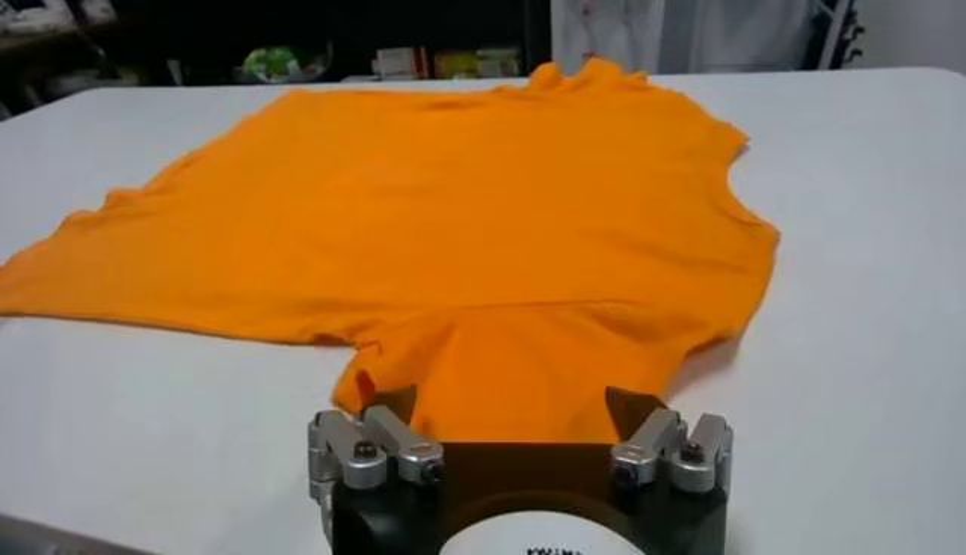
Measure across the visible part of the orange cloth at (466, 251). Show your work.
True span ≈ 55.8 cm
Endpoints: (24, 251), (773, 251)
Apparent span = 773 - 24 = 749 px
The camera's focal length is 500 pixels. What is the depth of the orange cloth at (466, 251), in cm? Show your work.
Depth = focal length × true span / apparent span = 500 × 55.8 / 749 = 37.2 cm
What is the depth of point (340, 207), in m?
0.41
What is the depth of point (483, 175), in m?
0.43
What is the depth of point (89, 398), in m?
0.27
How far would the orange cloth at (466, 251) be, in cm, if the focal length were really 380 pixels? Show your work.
Depth = focal length × true span / apparent span = 380 × 55.8 / 749 = 28.3 cm
